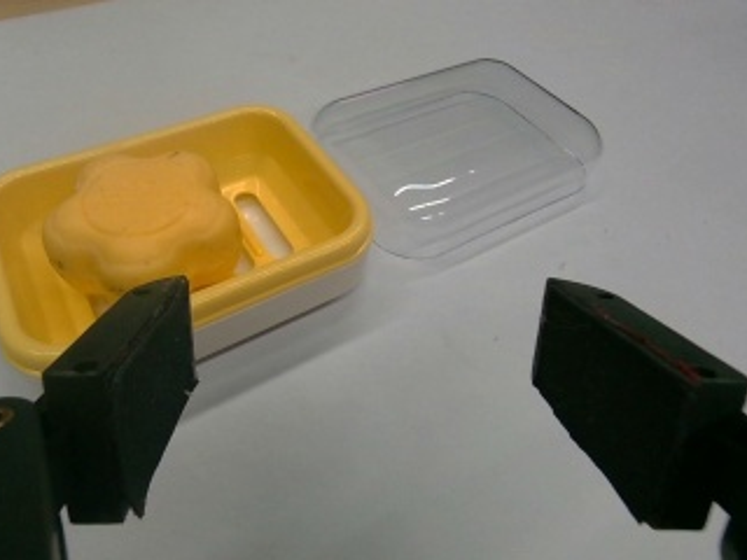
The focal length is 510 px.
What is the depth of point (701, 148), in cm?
28.1
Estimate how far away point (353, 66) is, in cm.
31.3
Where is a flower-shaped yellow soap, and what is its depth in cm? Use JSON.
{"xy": [145, 227], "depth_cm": 16.1}
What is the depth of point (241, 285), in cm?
16.2
